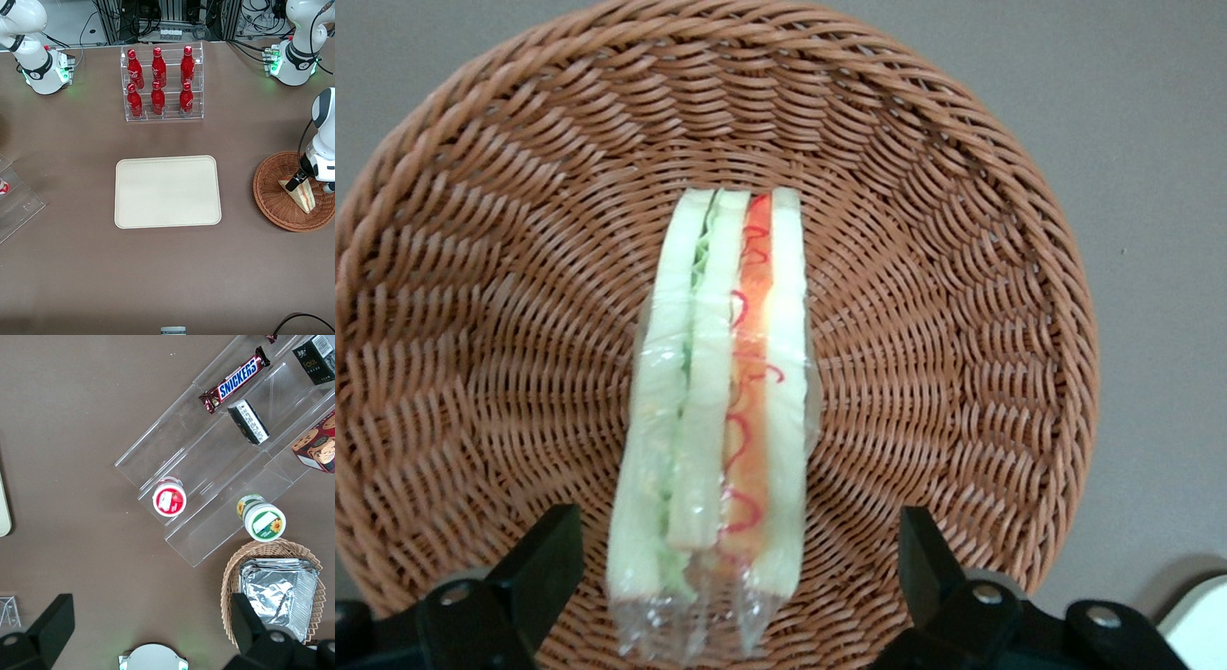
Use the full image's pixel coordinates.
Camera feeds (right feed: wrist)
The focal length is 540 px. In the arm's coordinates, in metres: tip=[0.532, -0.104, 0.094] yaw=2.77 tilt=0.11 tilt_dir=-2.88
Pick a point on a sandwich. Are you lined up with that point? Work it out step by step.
Sandwich: at (714, 462)
Where the gripper would land: (744, 515)
Error right in the image ≈ -0.008 m
Error up in the image ≈ 0.024 m
Image right, in the arm's axes = (cos(yaw), sin(yaw)) = (cos(2.77), sin(2.77)) = (-0.932, 0.363)
Image up, in the arm's axes = (-sin(yaw), cos(yaw)) = (-0.363, -0.932)
Move = error right × image right + error up × image up = -0.008 × (-0.932, 0.363) + 0.024 × (-0.363, -0.932) = (-0.001, -0.025) m
New position = tip + move = (0.532, -0.104) + (-0.001, -0.025) = (0.531, -0.129) m
Length of the move = √((-0.001)² + (-0.025)²) = 0.025 m
Lined up (within 0.02 m)? 0.025 ≥ 0.02, so no
